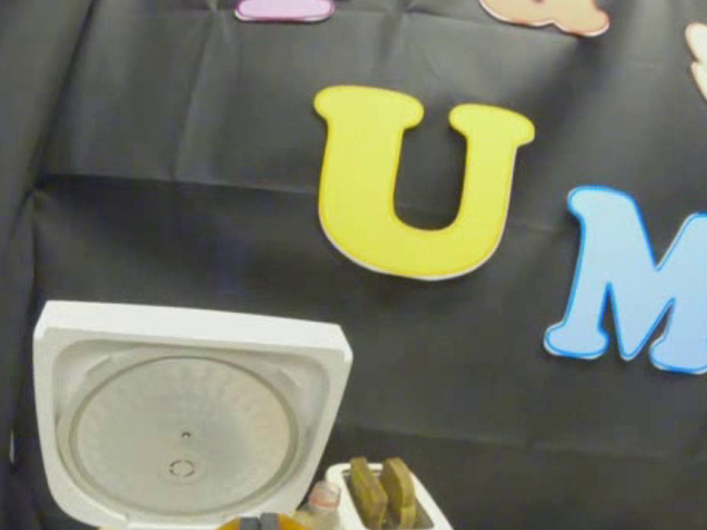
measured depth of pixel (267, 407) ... 39.3cm
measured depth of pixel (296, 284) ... 80.9cm
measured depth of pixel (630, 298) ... 77.1cm
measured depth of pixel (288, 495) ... 42.5cm
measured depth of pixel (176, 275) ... 81.6cm
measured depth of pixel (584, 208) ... 77.9cm
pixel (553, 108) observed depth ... 78.7cm
